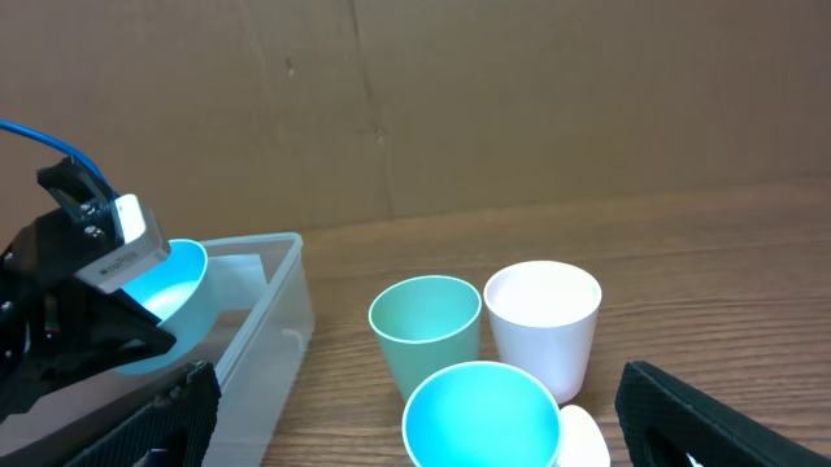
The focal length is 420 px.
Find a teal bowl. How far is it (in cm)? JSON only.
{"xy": [481, 422], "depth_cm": 24.2}
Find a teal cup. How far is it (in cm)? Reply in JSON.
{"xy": [425, 310], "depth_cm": 33.1}
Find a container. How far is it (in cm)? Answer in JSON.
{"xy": [255, 341], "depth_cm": 28.0}
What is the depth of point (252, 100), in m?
0.578
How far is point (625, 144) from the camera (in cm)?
56.0
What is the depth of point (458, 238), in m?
0.553
